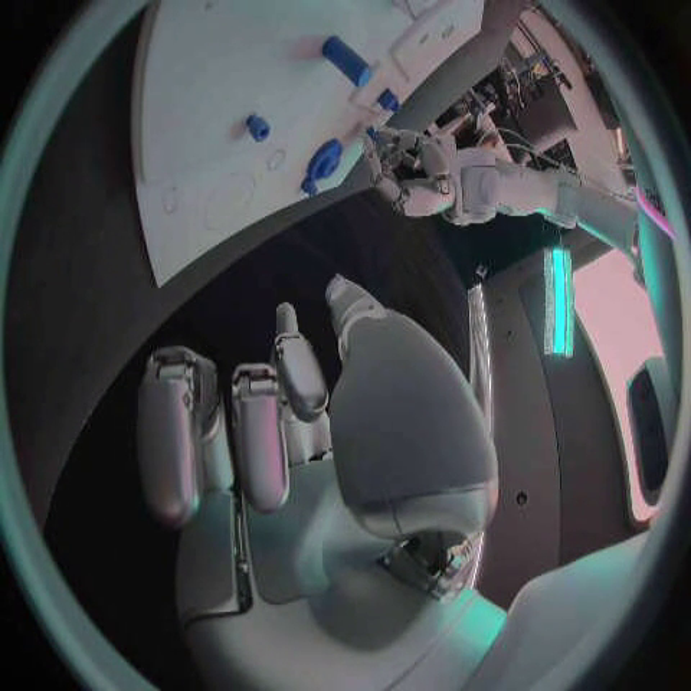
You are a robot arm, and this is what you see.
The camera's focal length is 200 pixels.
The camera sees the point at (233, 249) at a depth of 265 mm.
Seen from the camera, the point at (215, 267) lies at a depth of 250 mm.
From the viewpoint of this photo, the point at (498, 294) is 2228 mm away.
